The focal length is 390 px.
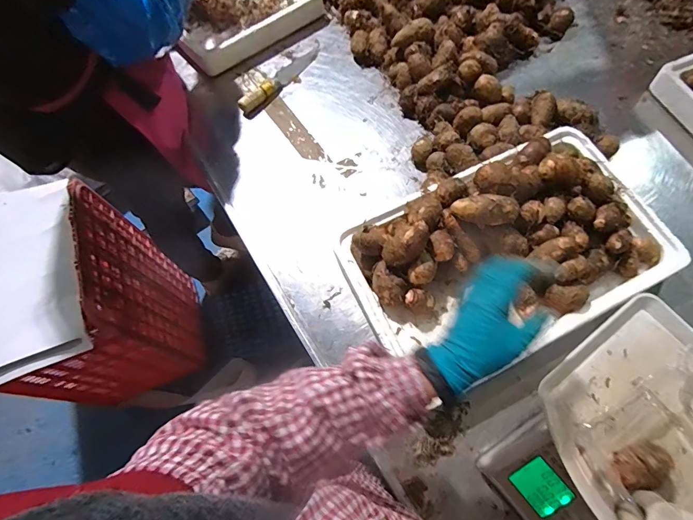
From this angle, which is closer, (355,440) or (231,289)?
(355,440)

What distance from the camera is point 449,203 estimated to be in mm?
543

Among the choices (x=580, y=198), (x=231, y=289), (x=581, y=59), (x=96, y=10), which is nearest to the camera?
(x=580, y=198)

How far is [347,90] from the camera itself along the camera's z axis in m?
0.807

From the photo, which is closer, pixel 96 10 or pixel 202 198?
pixel 96 10

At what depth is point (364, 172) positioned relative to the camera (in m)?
0.708

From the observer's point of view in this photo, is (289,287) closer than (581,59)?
Yes

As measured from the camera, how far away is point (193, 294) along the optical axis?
4.842ft

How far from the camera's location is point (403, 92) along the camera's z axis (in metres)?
0.732

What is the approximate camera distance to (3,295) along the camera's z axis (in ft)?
3.041

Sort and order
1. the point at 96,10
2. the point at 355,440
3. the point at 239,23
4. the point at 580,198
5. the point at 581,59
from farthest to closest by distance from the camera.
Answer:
the point at 239,23
the point at 581,59
the point at 96,10
the point at 580,198
the point at 355,440

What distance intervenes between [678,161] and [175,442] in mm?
866

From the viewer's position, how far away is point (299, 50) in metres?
0.870

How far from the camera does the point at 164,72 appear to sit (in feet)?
2.450

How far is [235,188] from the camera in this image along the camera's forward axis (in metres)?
0.741

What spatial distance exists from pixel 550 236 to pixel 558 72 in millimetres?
445

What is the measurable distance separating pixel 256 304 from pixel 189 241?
0.320 m

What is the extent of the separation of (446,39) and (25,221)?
1.007 m

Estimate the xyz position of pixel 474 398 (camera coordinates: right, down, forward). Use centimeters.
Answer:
(18.2, 19.6, 51.5)

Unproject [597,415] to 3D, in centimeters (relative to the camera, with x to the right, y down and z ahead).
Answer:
(27.9, 17.2, 38.5)

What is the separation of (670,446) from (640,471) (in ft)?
0.241

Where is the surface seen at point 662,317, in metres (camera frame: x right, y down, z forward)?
(0.381, 0.068, 0.418)

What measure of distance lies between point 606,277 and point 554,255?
0.113 m
